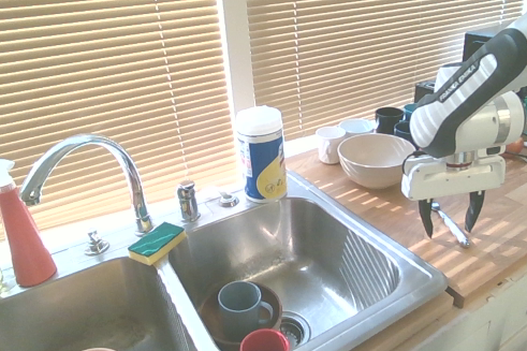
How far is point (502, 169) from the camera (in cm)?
81.1
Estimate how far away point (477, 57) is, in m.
0.549
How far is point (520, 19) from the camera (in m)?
0.513
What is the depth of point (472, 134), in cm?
64.4
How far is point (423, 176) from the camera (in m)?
0.800
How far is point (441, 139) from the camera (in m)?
0.634
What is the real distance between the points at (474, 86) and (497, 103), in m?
0.126
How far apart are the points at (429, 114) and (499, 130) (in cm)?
11.3
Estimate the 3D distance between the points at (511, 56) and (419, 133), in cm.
19.4
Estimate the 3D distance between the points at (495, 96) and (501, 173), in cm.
32.7
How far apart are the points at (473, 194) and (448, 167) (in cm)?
9.6
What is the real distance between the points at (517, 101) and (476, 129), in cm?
8.6
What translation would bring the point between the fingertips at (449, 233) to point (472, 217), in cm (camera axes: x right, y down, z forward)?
4.0, -3.6, -1.8
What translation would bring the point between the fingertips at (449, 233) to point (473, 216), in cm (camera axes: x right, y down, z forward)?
4.2, -3.9, -1.9
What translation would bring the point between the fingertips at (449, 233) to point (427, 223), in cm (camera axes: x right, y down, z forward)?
-5.4, -2.6, -2.9
